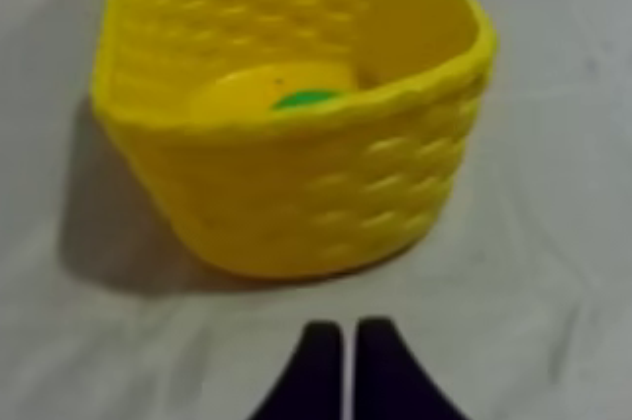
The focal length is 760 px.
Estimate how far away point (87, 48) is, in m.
0.600
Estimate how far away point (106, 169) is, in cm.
47.4
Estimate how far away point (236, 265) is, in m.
0.378
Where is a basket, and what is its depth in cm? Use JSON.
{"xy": [297, 142], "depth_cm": 31.2}
